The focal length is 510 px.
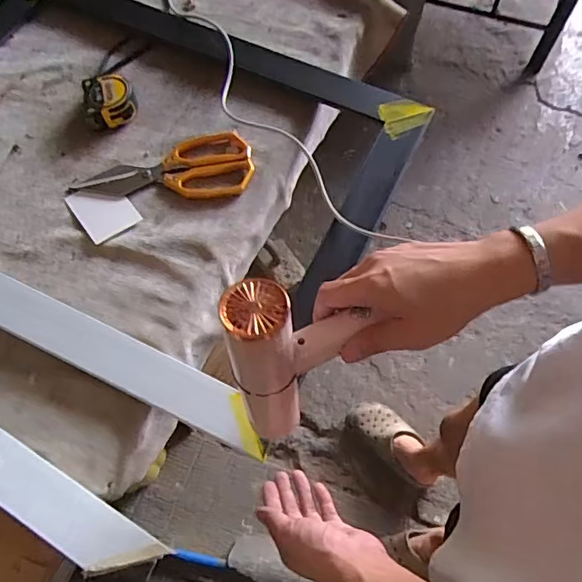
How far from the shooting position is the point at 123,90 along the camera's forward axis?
0.69 meters

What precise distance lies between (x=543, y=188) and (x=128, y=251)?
4.681 ft

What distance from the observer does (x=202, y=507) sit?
4.021ft

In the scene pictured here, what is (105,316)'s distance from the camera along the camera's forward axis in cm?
58.6

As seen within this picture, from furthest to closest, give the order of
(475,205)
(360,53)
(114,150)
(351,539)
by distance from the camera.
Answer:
(475,205)
(360,53)
(114,150)
(351,539)

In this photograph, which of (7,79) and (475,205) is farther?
(475,205)

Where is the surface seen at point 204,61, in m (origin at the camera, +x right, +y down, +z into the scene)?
(-0.124, -0.329, 0.738)

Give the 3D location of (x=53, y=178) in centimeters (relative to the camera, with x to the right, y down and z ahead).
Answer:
(-30.4, -14.4, 65.8)

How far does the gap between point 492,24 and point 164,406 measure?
1.97 meters

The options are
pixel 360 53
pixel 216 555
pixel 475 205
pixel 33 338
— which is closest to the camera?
pixel 33 338

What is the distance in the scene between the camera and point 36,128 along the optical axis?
2.302 feet

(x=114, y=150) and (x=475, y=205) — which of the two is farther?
(x=475, y=205)

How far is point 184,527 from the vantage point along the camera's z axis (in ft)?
3.94

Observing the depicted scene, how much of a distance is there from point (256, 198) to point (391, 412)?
2.615ft

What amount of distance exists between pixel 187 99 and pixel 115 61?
133mm

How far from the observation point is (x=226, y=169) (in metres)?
0.66

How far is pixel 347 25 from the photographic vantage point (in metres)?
0.78

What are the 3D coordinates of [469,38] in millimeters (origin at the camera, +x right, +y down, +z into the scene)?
(660, -935, 1901)

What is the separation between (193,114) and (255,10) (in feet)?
0.75

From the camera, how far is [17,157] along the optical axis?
678mm

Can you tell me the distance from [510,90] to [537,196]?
42.9cm

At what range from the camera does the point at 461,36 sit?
6.253 feet

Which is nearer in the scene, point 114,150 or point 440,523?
point 114,150
